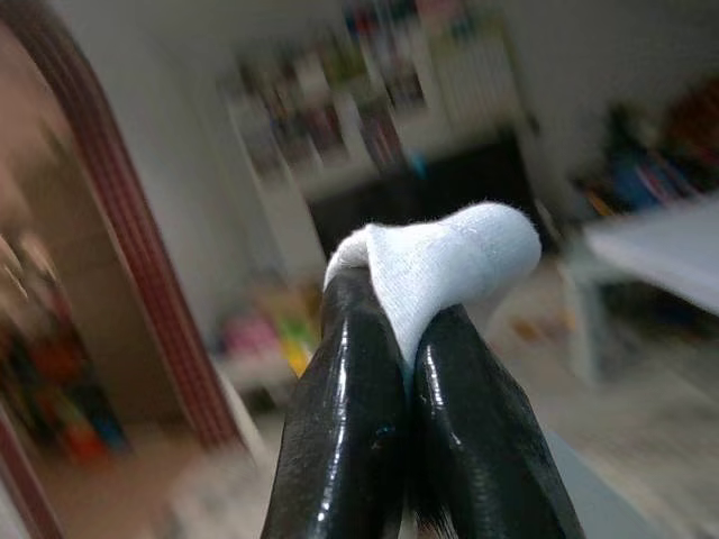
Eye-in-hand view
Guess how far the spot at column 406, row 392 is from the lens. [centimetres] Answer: 6.4 cm
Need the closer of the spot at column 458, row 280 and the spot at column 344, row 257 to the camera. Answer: the spot at column 458, row 280
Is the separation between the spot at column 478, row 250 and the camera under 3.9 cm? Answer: no
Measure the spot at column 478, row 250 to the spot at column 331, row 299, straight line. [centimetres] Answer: 2.8 cm
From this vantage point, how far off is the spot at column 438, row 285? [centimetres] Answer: 7.6 cm
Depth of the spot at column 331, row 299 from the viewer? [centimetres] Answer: 8.2 cm
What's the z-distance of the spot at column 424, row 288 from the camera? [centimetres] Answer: 7.5 cm
